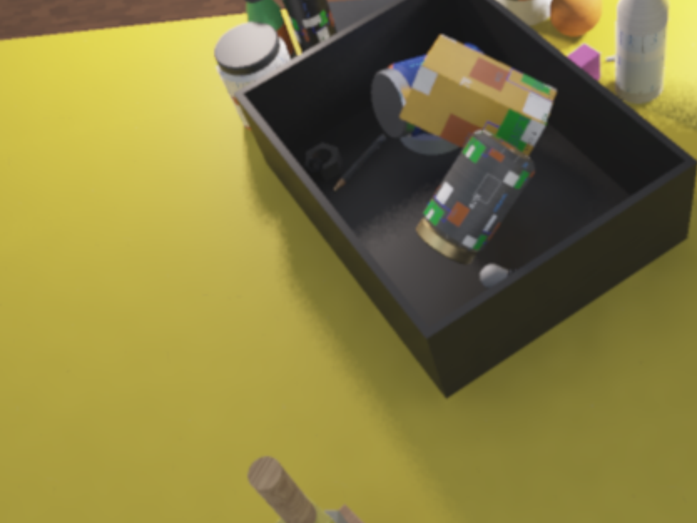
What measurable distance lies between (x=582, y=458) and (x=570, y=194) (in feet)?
0.994

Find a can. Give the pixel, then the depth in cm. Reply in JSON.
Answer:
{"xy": [306, 5], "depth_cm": 106.1}

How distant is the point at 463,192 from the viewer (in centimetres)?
78.9

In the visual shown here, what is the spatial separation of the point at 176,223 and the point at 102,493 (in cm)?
33.6

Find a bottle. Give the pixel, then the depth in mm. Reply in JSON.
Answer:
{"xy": [642, 34], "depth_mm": 914}

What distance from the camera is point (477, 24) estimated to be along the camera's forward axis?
103.4 cm

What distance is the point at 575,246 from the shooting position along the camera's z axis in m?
0.771

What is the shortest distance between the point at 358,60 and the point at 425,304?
318 mm

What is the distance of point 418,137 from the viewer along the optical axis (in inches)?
39.66

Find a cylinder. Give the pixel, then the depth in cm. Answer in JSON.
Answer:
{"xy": [281, 493], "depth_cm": 58.2}

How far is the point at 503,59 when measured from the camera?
3.347 feet

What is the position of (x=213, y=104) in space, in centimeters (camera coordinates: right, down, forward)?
(-17.8, -20.7, 116.4)

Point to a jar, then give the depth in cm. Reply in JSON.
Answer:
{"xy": [475, 198], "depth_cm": 78.6}

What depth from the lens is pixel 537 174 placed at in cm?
96.7

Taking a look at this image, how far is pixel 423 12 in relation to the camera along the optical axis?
1.035m

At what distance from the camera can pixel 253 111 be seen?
959 millimetres

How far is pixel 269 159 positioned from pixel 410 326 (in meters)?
0.332

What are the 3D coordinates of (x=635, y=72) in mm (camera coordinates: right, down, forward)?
(319, -210, 959)
